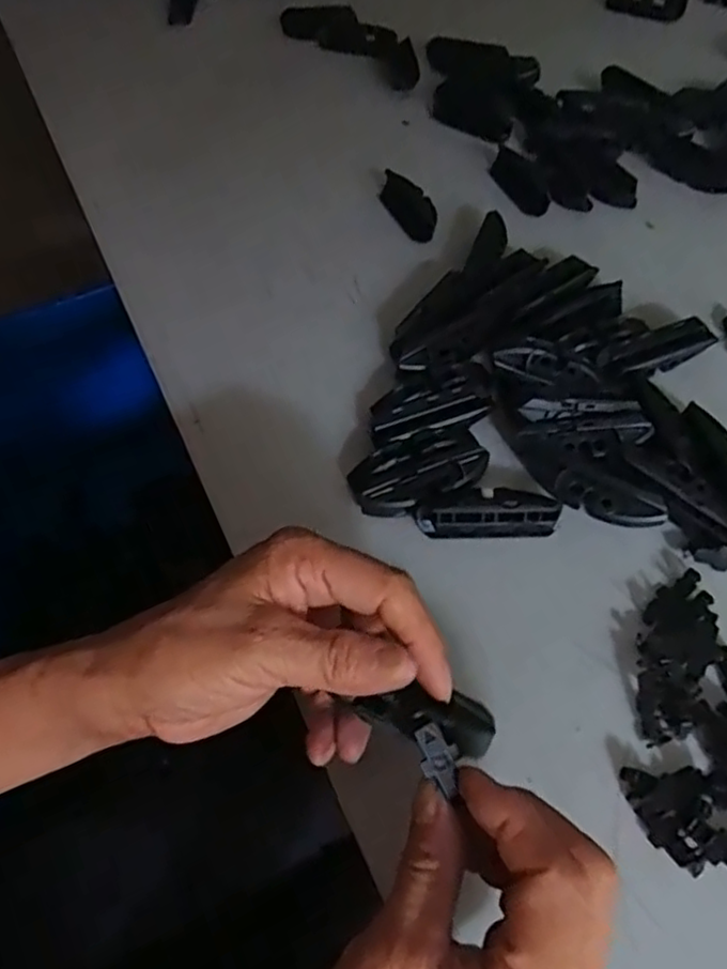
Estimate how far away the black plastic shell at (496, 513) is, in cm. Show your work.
Endpoints: (413, 513), (560, 513)
True size ≈ 7.5 cm
Size in the image = 560 - 413 = 147 px
Focal length ≈ 720 px
Depth = focal length · true size / size in the image = 720 · 7.5 / 147 = 36.7 cm
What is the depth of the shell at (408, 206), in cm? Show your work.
Endpoints: (384, 171), (434, 233)
True size ≈ 5.6 cm
Size in the image = √((434 - 384)² + (233 - 171)²) = 80 px
Depth = focal length · true size / size in the image = 720 · 5.6 / 80 = 50.4 cm
